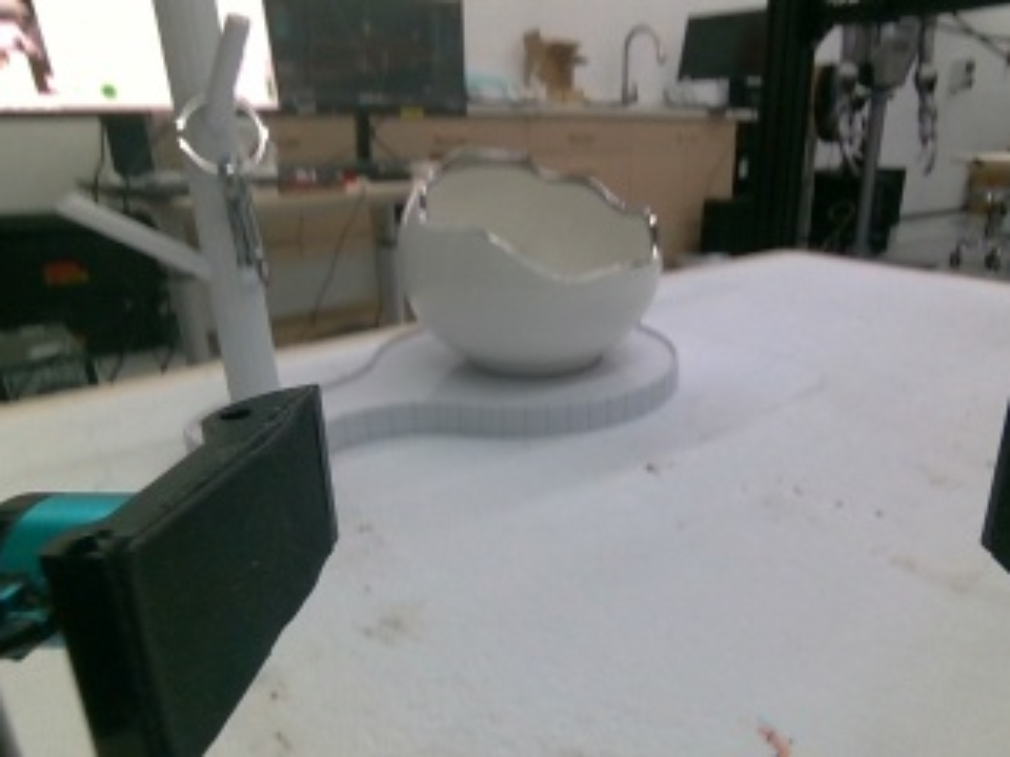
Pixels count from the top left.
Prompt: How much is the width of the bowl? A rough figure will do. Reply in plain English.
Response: roughly 12 cm

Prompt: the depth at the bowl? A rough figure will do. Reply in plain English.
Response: That's 30 cm.

